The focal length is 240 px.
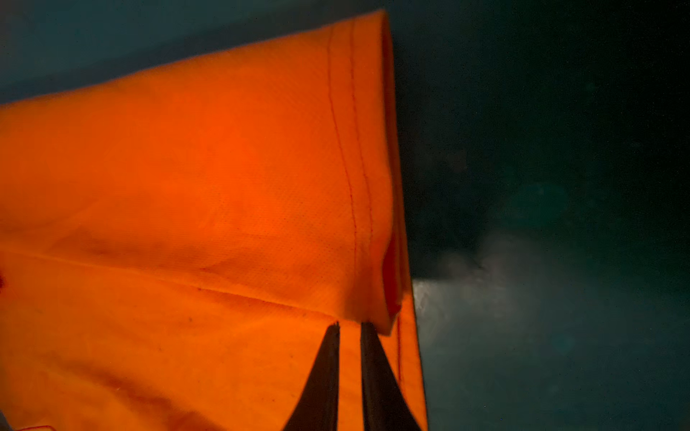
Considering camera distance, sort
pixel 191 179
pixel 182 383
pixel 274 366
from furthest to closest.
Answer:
1. pixel 182 383
2. pixel 274 366
3. pixel 191 179

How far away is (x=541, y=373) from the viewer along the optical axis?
9.9cm

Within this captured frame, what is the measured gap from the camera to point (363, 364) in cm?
8.2

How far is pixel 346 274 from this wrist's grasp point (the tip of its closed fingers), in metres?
0.02

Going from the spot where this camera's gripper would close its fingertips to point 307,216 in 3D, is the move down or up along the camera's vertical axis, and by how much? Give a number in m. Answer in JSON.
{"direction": "up", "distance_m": 0.045}

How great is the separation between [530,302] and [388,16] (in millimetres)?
108

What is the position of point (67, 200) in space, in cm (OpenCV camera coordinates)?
(-16.2, -0.1, 14.0)

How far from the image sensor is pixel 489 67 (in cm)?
7.5

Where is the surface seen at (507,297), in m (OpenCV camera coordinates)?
(0.062, 0.035, 0.093)

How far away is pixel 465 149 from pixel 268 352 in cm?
13.3

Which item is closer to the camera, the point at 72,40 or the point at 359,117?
the point at 359,117

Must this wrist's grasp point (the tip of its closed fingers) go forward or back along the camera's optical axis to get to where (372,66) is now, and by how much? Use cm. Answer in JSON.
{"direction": "back", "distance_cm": 2.0}

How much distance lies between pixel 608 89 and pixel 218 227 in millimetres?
145

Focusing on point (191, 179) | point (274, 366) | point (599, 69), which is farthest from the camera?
point (274, 366)

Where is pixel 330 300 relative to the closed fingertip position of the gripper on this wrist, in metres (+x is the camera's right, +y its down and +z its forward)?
(-0.005, -0.011, 0.009)

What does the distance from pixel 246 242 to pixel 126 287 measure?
0.11 metres

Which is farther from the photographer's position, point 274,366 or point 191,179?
point 274,366

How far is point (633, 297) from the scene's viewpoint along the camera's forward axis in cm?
8.1

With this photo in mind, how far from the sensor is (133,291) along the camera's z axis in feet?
0.50

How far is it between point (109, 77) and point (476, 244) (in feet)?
0.57

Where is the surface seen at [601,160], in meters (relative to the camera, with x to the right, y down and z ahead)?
(0.078, -0.012, 0.073)

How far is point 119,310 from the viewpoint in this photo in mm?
164

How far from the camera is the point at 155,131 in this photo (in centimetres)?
10.5

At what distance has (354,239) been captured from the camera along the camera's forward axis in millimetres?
94

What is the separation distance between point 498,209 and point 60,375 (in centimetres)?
38.2

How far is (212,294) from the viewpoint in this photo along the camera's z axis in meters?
0.13
